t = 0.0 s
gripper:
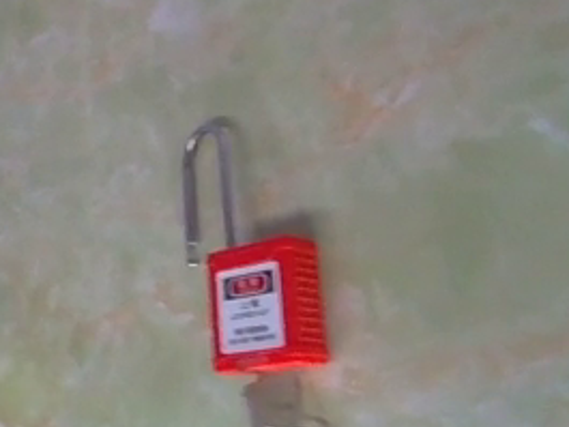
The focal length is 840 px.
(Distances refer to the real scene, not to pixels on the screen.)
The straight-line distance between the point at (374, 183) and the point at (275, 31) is 8.1 cm.
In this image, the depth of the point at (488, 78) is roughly 28.8 cm.
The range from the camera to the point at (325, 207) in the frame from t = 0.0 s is 31.7 cm.
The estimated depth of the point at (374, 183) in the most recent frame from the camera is 30.7 cm.
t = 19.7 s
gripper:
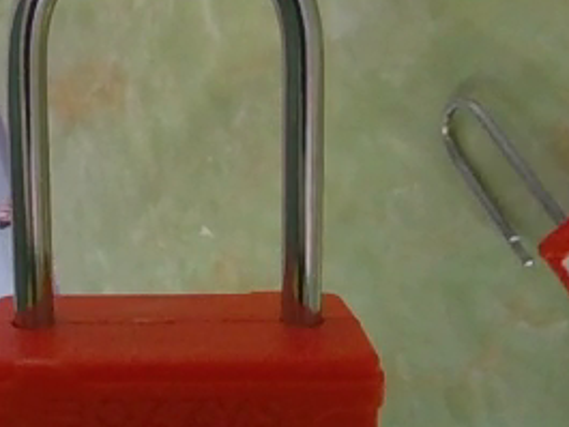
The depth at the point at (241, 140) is 41.7 cm.
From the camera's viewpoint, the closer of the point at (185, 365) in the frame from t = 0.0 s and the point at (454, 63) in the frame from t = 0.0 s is the point at (454, 63) in the frame from t = 0.0 s.
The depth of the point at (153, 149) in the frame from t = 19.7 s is 50.2 cm.
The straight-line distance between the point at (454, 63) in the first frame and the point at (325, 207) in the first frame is 6.9 cm.
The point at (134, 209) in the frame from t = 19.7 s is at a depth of 55.0 cm.
